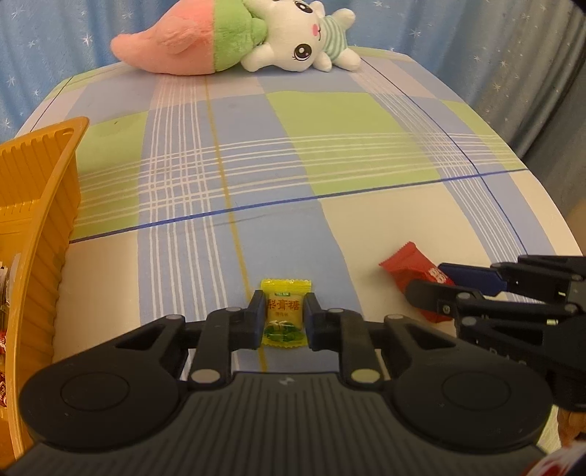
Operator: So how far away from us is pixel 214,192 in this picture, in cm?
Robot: Maybe 21.8 centimeters.
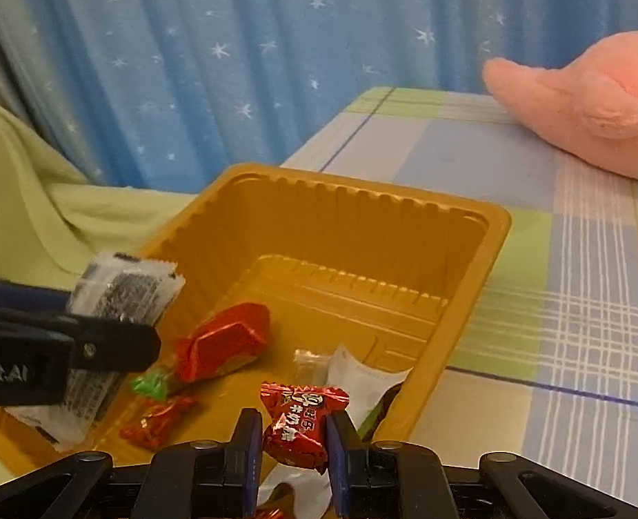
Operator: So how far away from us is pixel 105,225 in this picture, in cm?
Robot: Maybe 100.5 centimeters.
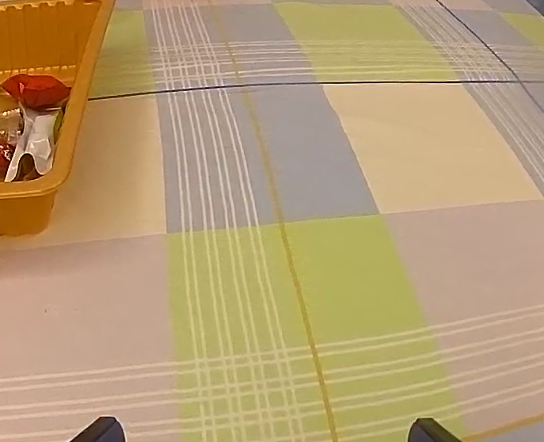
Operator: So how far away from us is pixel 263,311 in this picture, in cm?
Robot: Maybe 34.4 centimeters.
